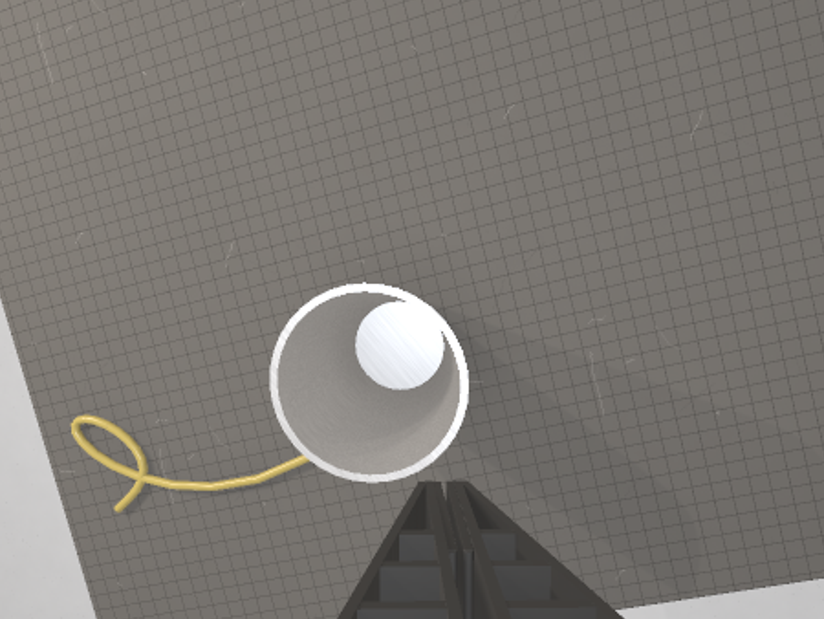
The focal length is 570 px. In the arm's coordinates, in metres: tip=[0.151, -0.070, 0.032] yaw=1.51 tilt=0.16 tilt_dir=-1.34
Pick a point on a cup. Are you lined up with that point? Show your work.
Cup: at (368, 383)
Going straight down, the gripper lands at: (455, 416)
Gap right in the picture ~ -0.049 m
Gap up in the picture ~ -0.008 m, ignoring height (the point only appears above the landing spot because of the viewpoint)
Picture right, in the arm's axes = (cos(yaw), sin(yaw)) = (cos(1.51), sin(1.51)) = (0.061, 0.998)
Picture up, in the arm's axes = (-sin(yaw), cos(yaw)) = (-0.998, 0.061)
Move = gap right * picture right + gap up * picture up = -0.049 * (0.061, 0.998) + (-0.008) * (-0.998, 0.061) = (0.005, -0.049) m
Goal = tip + move = (0.151, -0.070) + (0.005, -0.049) = (0.156, -0.119) m
Length of the move = sqrt(0.005**2 + (-0.049)**2) = 0.049 m
Lined up (within 0.02 m)? 0.049 >= 0.02, so no
